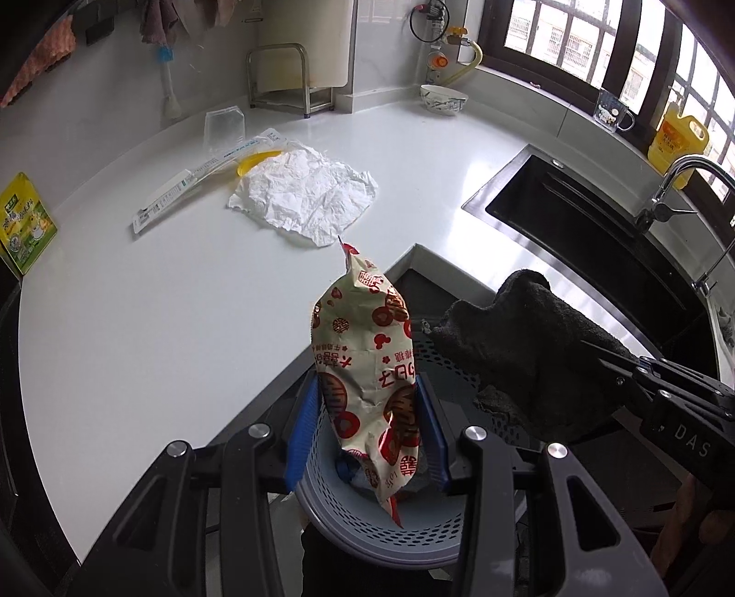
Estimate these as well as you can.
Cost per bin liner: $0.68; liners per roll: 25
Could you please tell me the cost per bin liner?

$0.68

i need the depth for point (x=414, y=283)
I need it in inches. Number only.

12.2

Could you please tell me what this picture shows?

A gripper is holding a crinkled, patterned wrapper above a perforated basket beside a white kitchen counter.

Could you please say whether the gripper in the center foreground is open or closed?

Closed around an item

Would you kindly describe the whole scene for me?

This is a kitchen with a curved white counter, a dark sink and barred windows. Crumpled white paper and a long, thin package lie on the counter, while a bowl, a glass mug and a yellow jug sit near the windows. In the foreground, black gripper jaws hold a packet over a basket, and a dark cloth hangs from a second tool on the right.

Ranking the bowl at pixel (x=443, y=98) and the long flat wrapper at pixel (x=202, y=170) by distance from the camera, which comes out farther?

bowl

